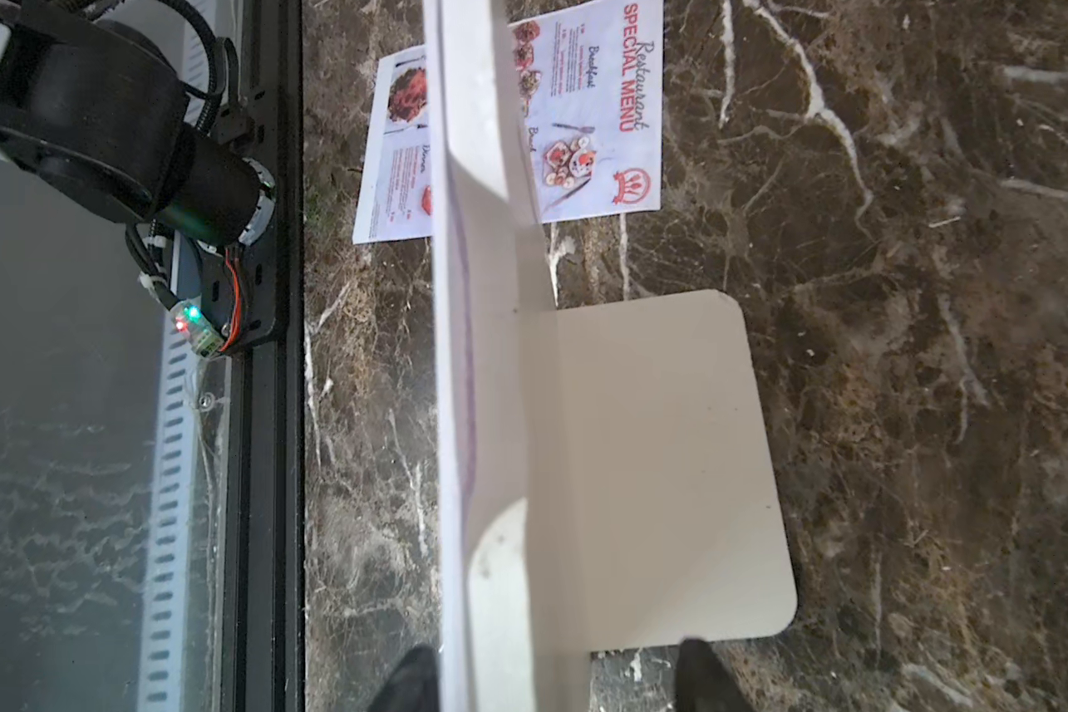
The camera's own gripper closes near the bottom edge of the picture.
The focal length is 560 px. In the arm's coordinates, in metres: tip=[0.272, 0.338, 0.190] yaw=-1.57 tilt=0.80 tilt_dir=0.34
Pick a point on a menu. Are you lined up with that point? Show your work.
Menu: pixel (587, 51)
Where the gripper would land if lowered vertically: (682, 584)
Offset right in the image ~ -0.043 m
Offset up in the image ~ 0.287 m
Image right, in the arm's axes = (cos(yaw), sin(yaw)) = (cos(-1.57), sin(-1.57)) = (0.001, -1.000)
Image up, in the arm's axes = (-sin(yaw), cos(yaw)) = (1.000, 0.001)
Move = offset right * image right + offset up * image up = -0.043 * (0.001, -1.000) + 0.287 * (1.000, 0.001) = (0.287, 0.043) m
Target = tip + move = (0.272, 0.338) + (0.287, 0.043) = (0.559, 0.381) m
Distance to move = sqrt(0.287**2 + 0.043**2) = 0.290 m
Lined up (within 0.02 m)? 0.290 >= 0.02, so no
